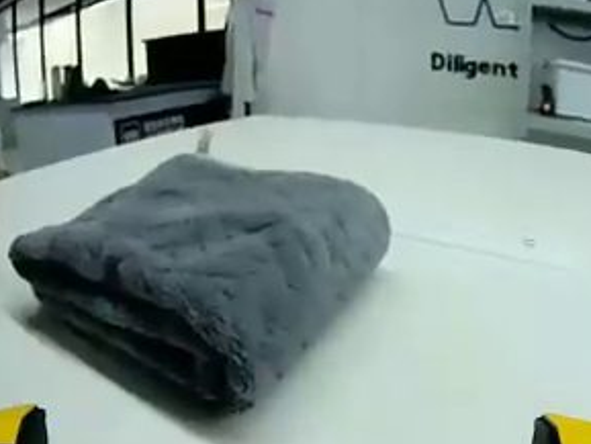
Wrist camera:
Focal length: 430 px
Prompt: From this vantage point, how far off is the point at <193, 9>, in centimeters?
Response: Roughly 361.8cm.

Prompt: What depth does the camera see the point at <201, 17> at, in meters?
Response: Roughly 3.597m.

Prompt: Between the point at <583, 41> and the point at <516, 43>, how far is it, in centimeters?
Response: Roughly 41.6cm.

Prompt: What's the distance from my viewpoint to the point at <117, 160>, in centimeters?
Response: Roughly 66.8cm.

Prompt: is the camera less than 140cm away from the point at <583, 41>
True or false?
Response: False.

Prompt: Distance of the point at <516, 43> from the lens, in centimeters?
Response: Roughly 210.0cm.

